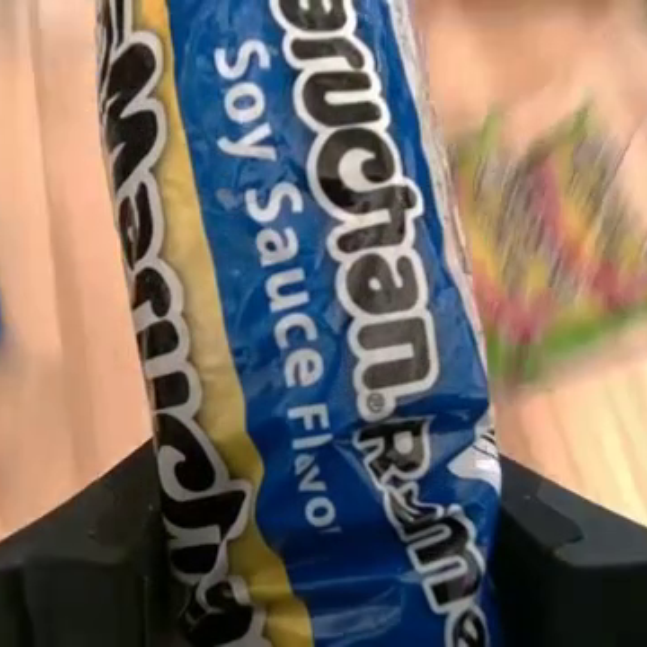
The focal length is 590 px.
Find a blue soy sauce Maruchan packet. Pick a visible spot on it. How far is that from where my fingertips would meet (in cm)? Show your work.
Where the fingertips would meet: pixel (308, 426), depth ~ 10.9 cm
Blue soy sauce Maruchan packet: pixel (302, 342), depth ~ 6.0 cm
Forward = object depth - fingertip depth = 6.0 - 10.9 = -4.9 cm
Right of the fingertips ~ -0.5 cm
Down from the fingertips ~ -1.7 cm
Straight-line distance = sqrt(forward**2 + right**2 + down**2) = sqrt((-4.9)**2 + (-0.5)**2 + (-1.7)**2) = 5.2 cm
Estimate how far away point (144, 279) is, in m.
0.06
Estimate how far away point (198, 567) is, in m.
0.07
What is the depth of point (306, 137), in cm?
6.2
